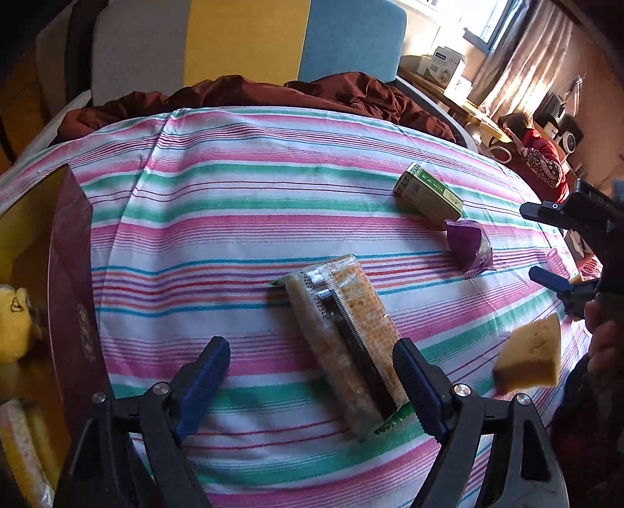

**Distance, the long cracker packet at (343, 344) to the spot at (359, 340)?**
0.4 inches

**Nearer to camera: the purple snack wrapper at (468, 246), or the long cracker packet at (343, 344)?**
the long cracker packet

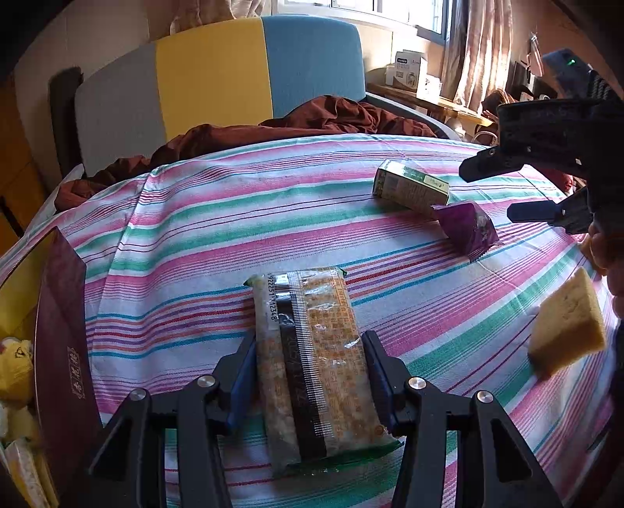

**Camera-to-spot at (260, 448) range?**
3.3 inches

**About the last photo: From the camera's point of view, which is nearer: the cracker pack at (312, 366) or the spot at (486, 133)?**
the cracker pack at (312, 366)

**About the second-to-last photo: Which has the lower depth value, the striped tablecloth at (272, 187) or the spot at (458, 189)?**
the striped tablecloth at (272, 187)

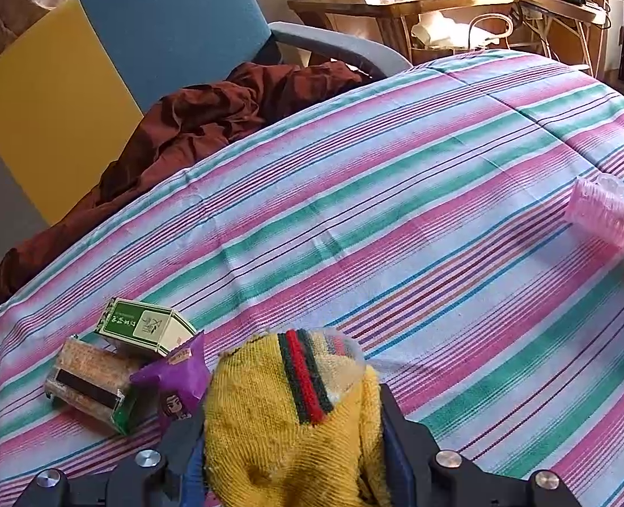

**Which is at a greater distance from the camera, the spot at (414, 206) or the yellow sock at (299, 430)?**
the spot at (414, 206)

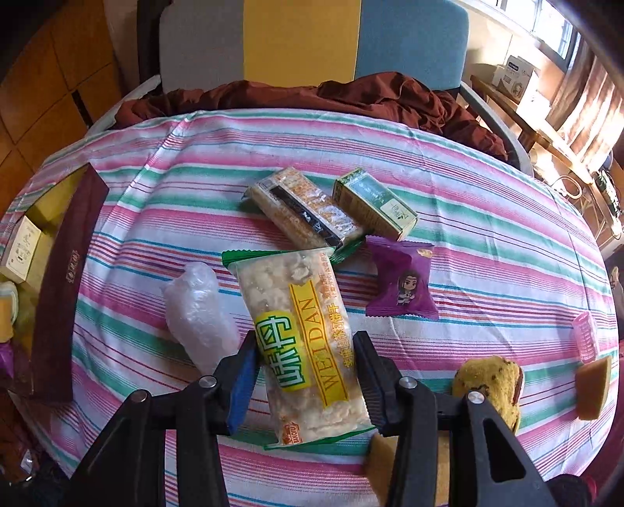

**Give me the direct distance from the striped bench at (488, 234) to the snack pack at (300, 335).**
9.4 inches

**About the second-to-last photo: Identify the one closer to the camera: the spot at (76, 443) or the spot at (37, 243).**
the spot at (76, 443)

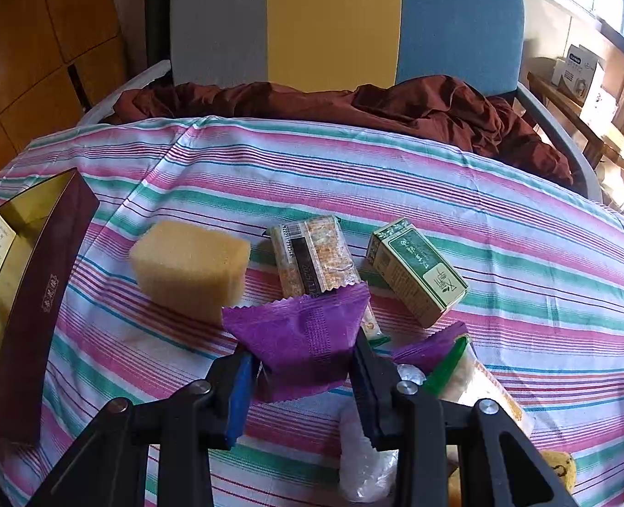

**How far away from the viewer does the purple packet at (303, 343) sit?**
3.9 inches

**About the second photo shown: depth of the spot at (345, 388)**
3.6 inches

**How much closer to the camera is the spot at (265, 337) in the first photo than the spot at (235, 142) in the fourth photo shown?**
4.7 inches

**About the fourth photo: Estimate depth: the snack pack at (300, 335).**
4.1 inches

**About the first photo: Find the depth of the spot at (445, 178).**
11.1 inches

